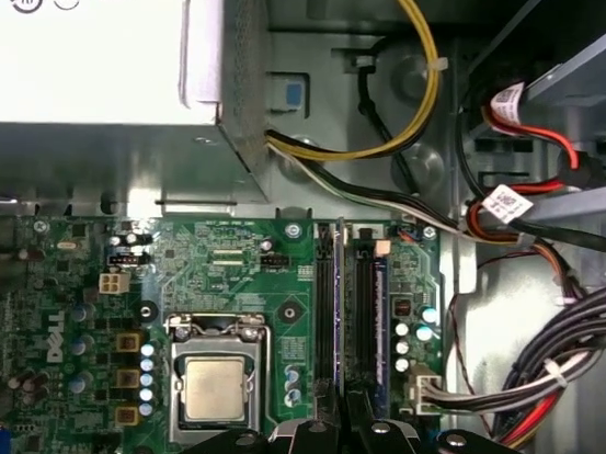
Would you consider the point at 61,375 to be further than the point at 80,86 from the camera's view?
Yes

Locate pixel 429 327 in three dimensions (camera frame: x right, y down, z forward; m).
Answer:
(0.066, 0.052, 0.225)

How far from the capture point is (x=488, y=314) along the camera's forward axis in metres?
0.245

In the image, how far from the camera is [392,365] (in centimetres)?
22.1

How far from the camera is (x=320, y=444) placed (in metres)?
0.098

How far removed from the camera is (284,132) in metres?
0.247

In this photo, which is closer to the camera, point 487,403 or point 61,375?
point 487,403

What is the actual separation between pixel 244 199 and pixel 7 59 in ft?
0.441

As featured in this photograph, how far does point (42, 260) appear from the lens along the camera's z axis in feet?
0.756

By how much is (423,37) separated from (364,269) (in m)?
0.110

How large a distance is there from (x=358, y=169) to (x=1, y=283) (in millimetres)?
200

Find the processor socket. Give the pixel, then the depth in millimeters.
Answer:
(215, 381), 221 millimeters

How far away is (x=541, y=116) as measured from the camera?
19.5cm

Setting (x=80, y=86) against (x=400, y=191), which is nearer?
(x=80, y=86)

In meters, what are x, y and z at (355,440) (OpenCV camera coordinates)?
(0.013, 0.053, 0.106)

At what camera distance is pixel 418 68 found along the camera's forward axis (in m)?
0.249

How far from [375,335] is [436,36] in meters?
0.171

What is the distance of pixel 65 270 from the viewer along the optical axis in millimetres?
230
